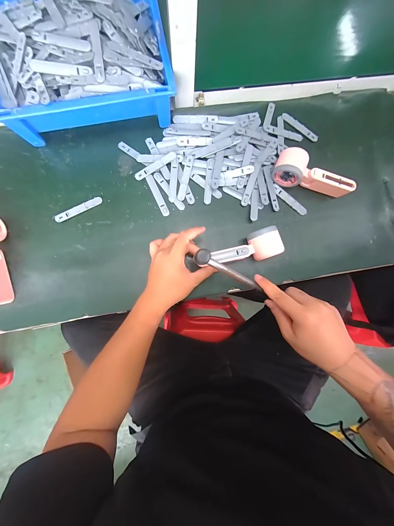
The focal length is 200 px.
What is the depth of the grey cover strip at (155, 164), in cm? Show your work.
Opposite edges: (135, 179), (175, 153)
True size ≈ 9.8 cm
Apparent size = √((175 − 135)² + (179 − 153)²) = 48 px
Distance = focal length × true size ÷ apparent size = 200 × 9.8 ÷ 48 = 40.8 cm
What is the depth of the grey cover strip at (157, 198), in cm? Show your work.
Opposite edges: (148, 175), (167, 216)
True size ≈ 9.3 cm
Apparent size = √((167 − 148)² + (216 − 175)²) = 45 px
Distance = focal length × true size ÷ apparent size = 200 × 9.3 ÷ 45 = 41.3 cm
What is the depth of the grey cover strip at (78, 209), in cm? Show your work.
Opposite edges: (55, 220), (102, 199)
True size ≈ 10.5 cm
Apparent size = √((102 − 55)² + (220 − 199)²) = 51 px
Distance = focal length × true size ÷ apparent size = 200 × 10.5 ÷ 51 = 41.2 cm
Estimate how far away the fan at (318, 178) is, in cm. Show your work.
Opposite edges: (273, 167), (356, 184)
True size ≈ 17.3 cm
Apparent size = √((356 − 273)² + (184 − 167)²) = 85 px
Distance = focal length × true size ÷ apparent size = 200 × 17.3 ÷ 85 = 40.7 cm
